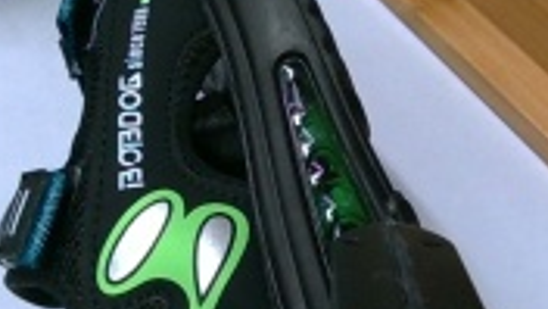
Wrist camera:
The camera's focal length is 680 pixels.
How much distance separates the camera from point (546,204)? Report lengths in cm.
Roughly 20.9 cm.
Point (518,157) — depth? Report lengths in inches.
Looks like 8.7 in.
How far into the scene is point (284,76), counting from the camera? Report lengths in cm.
That's 12.4 cm.
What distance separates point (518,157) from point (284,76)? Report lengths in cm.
12.6 cm
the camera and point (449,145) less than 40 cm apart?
Yep
